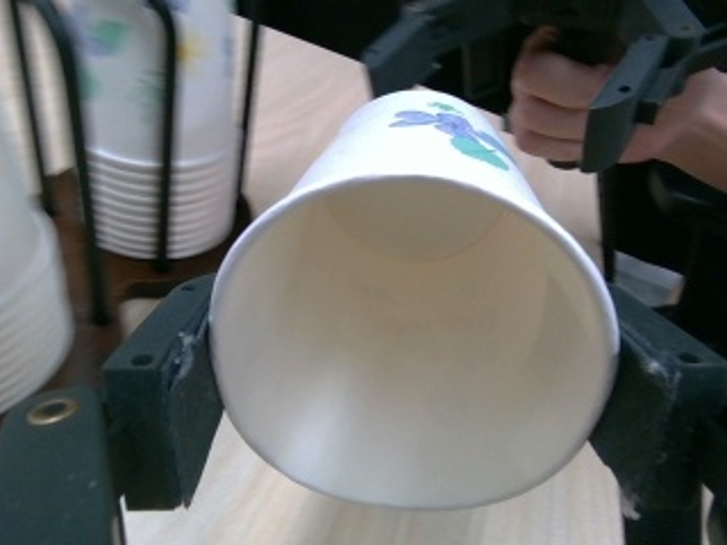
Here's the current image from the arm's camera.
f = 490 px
### Report the depth value at the surface at (210, 339).
[A] 3.2 inches [B] 1.6 inches
A

### Report the depth value at the surface at (612, 319).
[A] 1.9 inches [B] 2.9 inches
B

### Report the depth value at the surface at (232, 130).
[A] 8.4 inches [B] 4.6 inches
A

### Report the depth value at the surface at (594, 157).
[A] 18.1 inches [B] 5.6 inches [C] 3.1 inches [D] 10.1 inches
B

